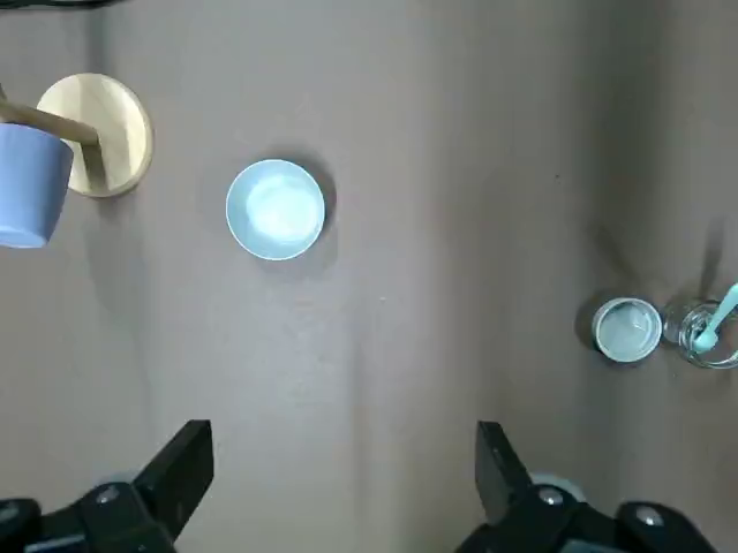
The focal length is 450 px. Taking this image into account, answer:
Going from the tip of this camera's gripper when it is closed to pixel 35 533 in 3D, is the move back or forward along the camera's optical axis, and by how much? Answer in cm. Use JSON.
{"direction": "back", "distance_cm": 6.4}

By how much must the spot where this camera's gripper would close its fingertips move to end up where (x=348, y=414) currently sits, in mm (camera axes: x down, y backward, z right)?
(131, -462, -22)

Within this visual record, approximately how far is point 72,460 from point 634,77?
2.998 feet

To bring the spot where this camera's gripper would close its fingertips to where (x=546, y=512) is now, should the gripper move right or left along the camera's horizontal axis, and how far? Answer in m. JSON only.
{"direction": "right", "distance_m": 0.044}

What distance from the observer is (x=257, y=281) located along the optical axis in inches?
23.38

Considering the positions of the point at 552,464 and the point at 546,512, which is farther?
the point at 552,464

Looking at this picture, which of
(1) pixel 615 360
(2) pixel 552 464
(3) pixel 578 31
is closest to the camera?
(3) pixel 578 31

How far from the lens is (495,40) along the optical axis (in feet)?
1.78

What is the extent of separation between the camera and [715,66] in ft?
1.77

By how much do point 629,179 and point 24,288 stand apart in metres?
0.81

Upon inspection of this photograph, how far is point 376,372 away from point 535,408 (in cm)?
22.4

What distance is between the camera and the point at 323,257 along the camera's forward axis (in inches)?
23.10

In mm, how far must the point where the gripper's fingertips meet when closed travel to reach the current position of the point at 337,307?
442

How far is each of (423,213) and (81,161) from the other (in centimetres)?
44.5

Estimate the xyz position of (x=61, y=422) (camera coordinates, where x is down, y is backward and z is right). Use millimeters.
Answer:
(198, -630, -440)

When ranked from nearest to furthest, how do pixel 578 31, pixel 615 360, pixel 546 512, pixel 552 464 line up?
pixel 546 512 → pixel 578 31 → pixel 615 360 → pixel 552 464

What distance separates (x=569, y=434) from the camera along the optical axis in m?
0.61

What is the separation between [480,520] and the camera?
0.64 metres

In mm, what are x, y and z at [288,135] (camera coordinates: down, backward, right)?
(-187, -565, -104)

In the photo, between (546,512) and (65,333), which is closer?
(546,512)

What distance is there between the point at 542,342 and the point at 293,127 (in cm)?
43.0

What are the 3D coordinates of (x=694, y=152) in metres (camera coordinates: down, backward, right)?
(-0.164, -0.556, 0.406)

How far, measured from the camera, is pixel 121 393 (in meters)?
0.62

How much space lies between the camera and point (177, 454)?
0.12 m

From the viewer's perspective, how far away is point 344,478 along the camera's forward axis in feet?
2.07

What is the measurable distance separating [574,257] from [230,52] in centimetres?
50.8

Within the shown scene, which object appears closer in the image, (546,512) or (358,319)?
(546,512)
